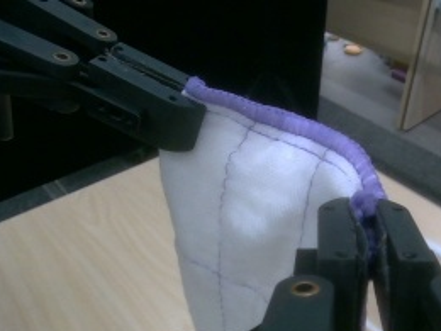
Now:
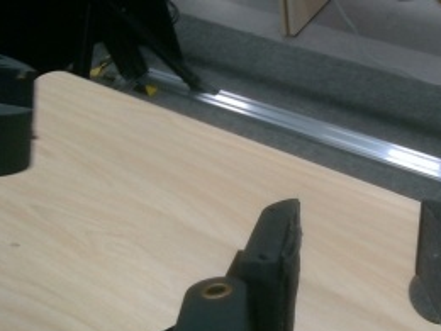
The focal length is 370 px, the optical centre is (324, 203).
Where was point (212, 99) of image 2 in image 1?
hidden
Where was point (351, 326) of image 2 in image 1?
out of view
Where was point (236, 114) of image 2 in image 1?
hidden
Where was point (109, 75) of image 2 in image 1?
hidden
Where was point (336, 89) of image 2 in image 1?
[435, 181]
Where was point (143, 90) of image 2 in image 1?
hidden
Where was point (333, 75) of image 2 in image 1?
[434, 169]
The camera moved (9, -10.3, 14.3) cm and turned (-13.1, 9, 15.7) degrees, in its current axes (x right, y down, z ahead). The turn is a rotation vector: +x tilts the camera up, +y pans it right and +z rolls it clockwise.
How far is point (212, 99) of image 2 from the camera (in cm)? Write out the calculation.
Match in image 1: hidden, so can't triangulate
Depth by eye ≈ 137.3 cm
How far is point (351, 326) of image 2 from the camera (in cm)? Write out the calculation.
Match in image 1: out of view, so can't triangulate
Depth by eye ≈ 29.3 cm
